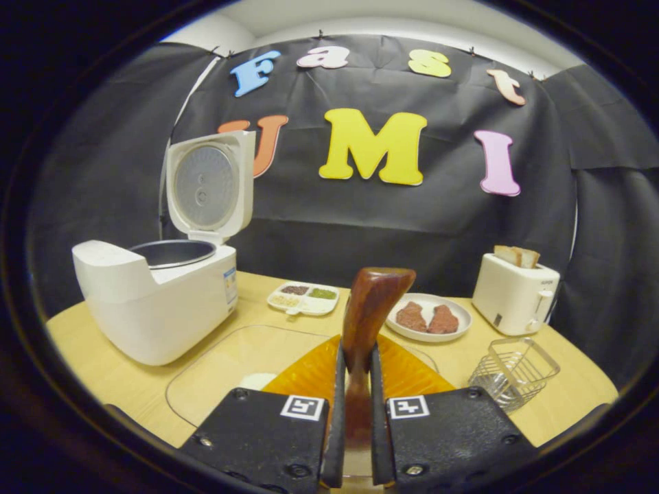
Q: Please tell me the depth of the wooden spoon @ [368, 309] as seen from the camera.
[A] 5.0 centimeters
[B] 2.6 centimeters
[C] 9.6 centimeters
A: [C]
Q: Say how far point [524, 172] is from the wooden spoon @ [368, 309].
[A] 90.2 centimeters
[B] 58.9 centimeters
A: [A]
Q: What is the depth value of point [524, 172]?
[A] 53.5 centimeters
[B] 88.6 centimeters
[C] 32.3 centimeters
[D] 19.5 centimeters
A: [A]
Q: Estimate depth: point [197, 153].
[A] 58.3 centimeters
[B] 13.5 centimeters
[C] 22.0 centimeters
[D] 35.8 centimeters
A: [D]
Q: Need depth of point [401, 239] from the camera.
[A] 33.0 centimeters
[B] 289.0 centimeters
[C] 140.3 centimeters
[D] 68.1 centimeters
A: [D]
